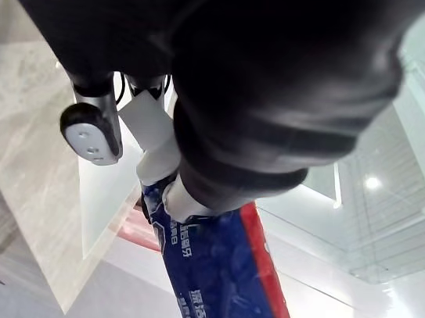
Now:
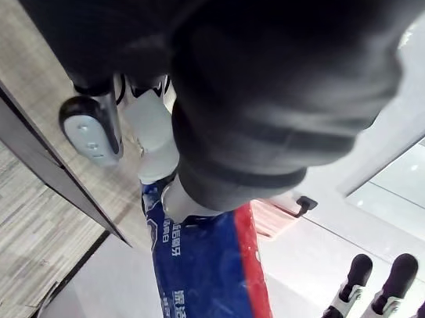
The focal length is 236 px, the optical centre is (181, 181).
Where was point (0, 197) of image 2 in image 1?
out of view
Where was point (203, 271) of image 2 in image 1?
moved
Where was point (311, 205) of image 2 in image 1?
hidden
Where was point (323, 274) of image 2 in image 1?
hidden
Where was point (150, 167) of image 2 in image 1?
moved
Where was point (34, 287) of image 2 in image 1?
out of view
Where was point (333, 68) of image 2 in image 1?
on the gripper
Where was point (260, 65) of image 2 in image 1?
on the gripper
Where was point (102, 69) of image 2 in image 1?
on the gripper
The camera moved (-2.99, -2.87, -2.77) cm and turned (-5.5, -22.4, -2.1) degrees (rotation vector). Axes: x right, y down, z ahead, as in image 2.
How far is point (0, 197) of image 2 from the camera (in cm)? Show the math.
In image 1: out of view, so can't triangulate
Depth by eye ≈ 92.0 cm
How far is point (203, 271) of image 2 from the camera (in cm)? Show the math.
In image 1: it moved, so can't triangulate
Depth by eye ≈ 8.6 cm
